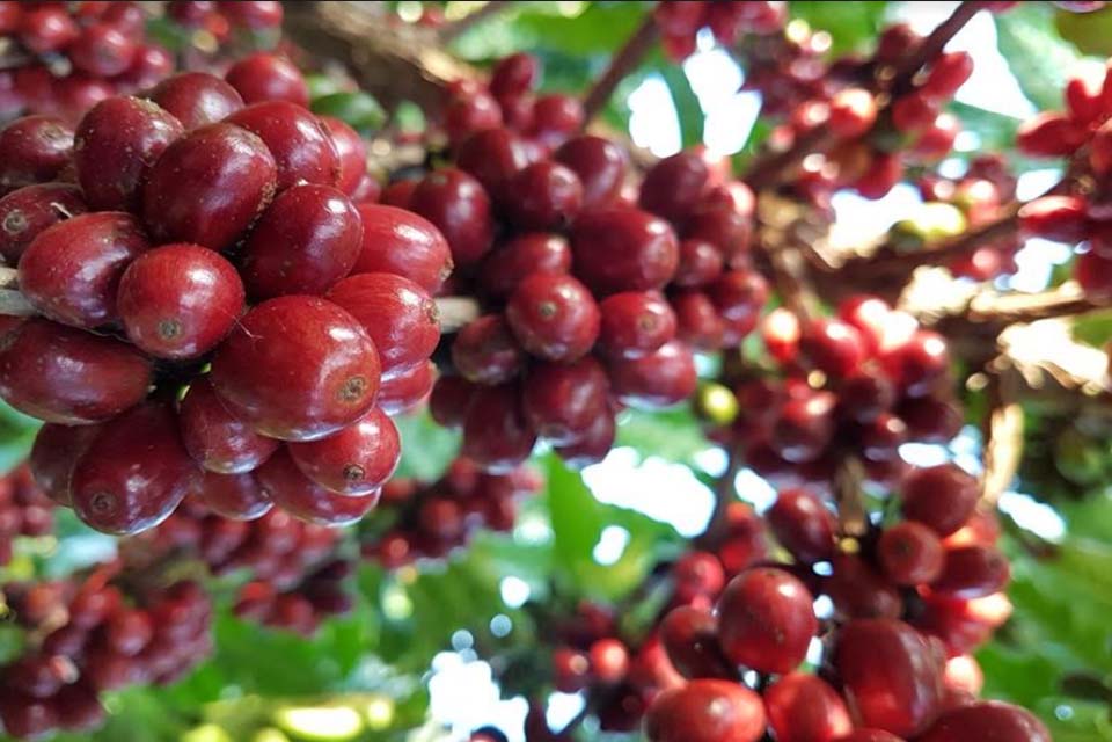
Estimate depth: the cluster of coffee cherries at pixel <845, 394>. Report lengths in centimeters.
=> 32.5 centimeters.
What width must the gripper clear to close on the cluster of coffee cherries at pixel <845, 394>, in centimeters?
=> 4.6 centimeters.
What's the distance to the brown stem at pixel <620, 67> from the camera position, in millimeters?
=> 373 millimeters.
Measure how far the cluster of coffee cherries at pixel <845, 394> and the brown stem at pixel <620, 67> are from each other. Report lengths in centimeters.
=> 9.7 centimeters.
